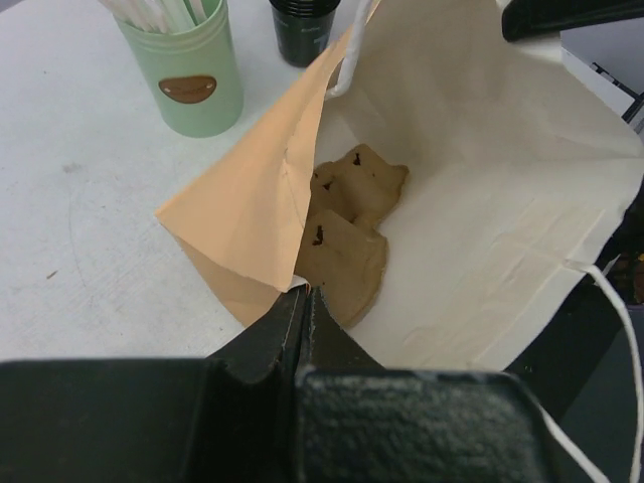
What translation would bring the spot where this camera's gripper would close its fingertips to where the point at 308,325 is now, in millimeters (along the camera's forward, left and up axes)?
(-49, -2, -3)

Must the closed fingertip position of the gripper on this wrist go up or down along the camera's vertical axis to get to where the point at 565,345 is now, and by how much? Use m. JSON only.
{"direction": "down", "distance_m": 0.094}

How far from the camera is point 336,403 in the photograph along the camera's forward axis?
3.1 centimetres

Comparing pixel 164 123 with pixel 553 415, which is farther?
pixel 164 123

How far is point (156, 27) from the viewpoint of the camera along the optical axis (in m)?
0.378

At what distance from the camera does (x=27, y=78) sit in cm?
49.8

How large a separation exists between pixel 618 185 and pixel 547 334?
0.272m

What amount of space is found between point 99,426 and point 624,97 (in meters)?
0.736

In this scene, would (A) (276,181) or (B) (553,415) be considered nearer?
(A) (276,181)

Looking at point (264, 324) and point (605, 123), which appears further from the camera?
point (605, 123)

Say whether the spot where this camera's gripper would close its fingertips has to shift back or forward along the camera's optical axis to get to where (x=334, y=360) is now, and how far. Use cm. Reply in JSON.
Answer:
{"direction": "back", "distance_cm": 7.2}

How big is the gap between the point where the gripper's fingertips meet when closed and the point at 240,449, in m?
0.099

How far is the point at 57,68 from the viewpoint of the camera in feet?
1.662

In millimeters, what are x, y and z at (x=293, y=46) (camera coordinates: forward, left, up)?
(492, 33, 249)

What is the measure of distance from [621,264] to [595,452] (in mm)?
216

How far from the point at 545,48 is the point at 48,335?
47.9cm

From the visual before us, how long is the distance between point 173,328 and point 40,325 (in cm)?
13.6

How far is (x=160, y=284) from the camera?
428 mm

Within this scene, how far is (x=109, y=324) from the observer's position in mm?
410

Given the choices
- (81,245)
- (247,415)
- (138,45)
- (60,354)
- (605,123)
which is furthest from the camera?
(81,245)

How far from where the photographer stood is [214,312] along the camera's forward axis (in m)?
0.422

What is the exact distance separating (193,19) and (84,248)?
27.5 cm

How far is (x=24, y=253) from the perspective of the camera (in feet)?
1.402

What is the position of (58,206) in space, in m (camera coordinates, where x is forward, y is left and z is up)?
(0.447, 0.298, 0.045)

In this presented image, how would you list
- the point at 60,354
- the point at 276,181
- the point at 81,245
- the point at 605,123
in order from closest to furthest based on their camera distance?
1. the point at 276,181
2. the point at 605,123
3. the point at 60,354
4. the point at 81,245

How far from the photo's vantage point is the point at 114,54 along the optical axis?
0.519m

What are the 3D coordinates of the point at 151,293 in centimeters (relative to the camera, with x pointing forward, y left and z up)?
(42.4, 18.1, -5.1)
